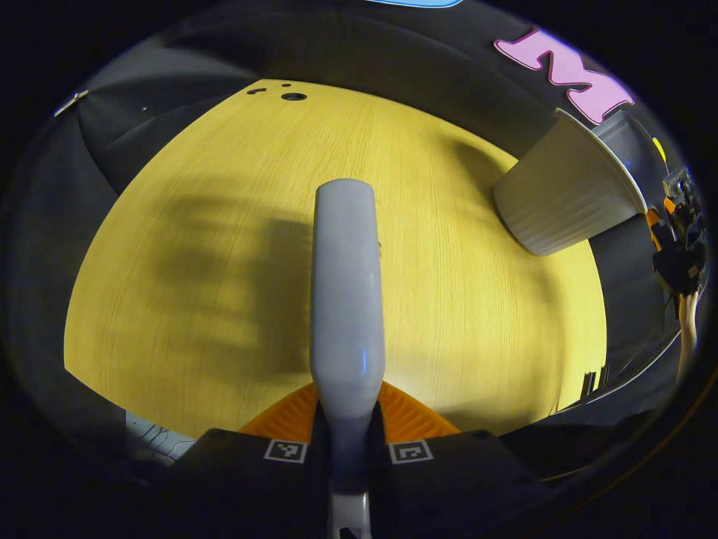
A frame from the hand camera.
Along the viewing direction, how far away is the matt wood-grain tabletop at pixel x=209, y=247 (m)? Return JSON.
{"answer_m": 0.164}
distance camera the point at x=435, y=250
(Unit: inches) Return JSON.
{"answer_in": 8.6}
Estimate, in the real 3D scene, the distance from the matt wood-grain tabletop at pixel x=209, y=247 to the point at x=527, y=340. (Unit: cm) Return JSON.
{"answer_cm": 33.7}
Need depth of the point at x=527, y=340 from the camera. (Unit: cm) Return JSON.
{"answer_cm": 21.4}
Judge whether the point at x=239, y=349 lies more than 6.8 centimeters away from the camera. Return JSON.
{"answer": true}
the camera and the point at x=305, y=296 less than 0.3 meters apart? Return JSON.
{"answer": true}
